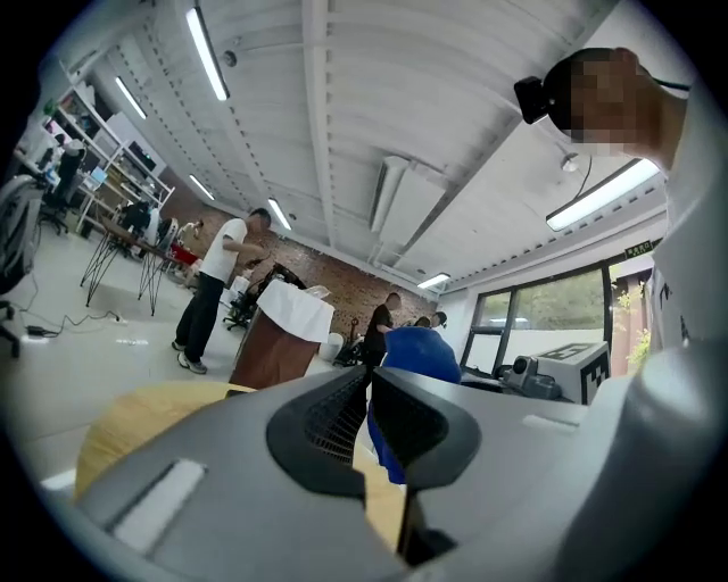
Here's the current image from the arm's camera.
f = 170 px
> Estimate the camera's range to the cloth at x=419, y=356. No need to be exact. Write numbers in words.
fourteen centimetres
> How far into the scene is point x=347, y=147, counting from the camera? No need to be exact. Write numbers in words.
one hundred eighty-six centimetres
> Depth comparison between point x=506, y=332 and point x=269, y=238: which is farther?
point x=269, y=238
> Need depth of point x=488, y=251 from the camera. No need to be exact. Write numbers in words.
two hundred fifty-eight centimetres
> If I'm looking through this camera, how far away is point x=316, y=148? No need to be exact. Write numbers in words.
one hundred eighty centimetres
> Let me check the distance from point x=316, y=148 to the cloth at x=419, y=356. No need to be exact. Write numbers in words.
two hundred fifty-five centimetres
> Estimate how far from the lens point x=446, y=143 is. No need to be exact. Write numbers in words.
one hundred thirty-six centimetres
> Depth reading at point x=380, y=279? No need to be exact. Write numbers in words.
four hundred seventy-five centimetres
